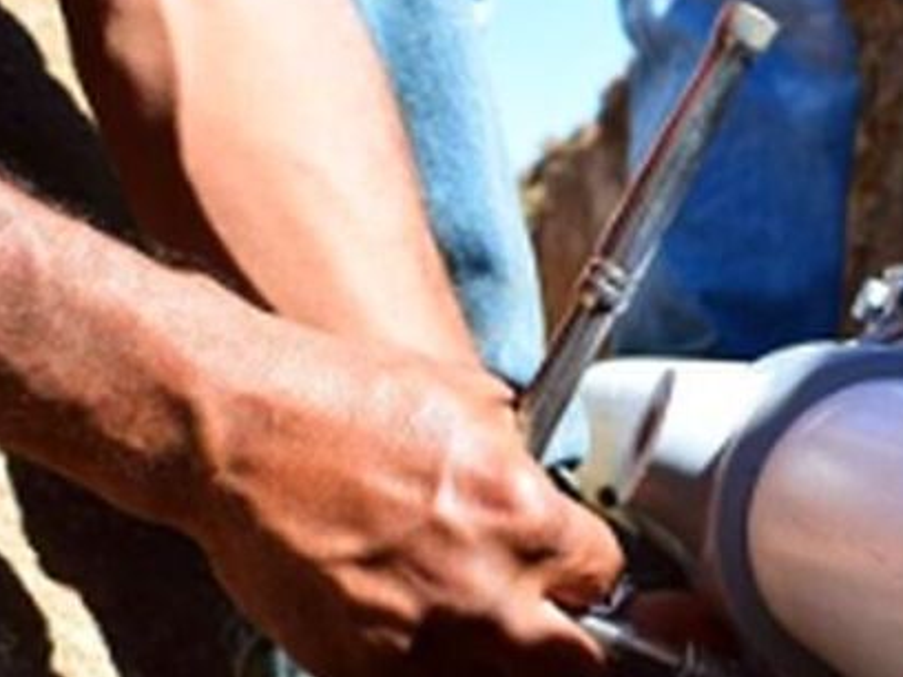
Say the depth of the long wrench at (x=611, y=299). I need it in centimeters. Roughly is fine. Don't use digits. Answer: One hundred twelve centimetres.
How far back from the lens is the metal clamp at (x=731, y=454)? I need it in centimeters. Roughly is fine. Don't use digits. Answer: One hundred fifteen centimetres.
Checking: how far is point (x=410, y=667) from my camera right now? I need it in centimeters. Roughly is fine. Don't use digits. Answer: One hundred twelve centimetres.
How far would I have to move to get from the long wrench at (x=611, y=299) to the metal clamp at (x=731, y=454) in a straight line? I need it in centimeters. Roughly is fine. Don't use digits. Answer: Seven centimetres.
distance camera point (x=127, y=355)
I need it in centimeters. Roughly is fine. Don't use digits. Answer: One hundred six centimetres.
Judging from the image, how far is point (x=337, y=209) from point (x=40, y=536)? I need it in centimeters. Roughly is fine. Don't use digits. Answer: Thirty-four centimetres.
